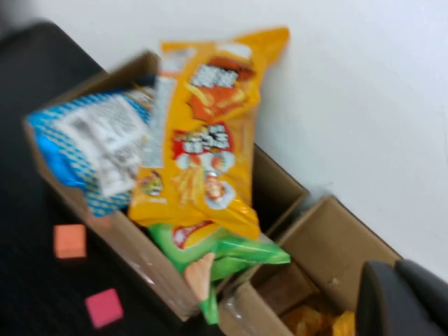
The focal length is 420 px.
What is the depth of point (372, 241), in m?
0.549
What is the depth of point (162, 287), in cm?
56.2
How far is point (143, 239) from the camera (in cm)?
49.4
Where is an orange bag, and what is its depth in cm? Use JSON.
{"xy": [194, 176], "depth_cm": 43.4}
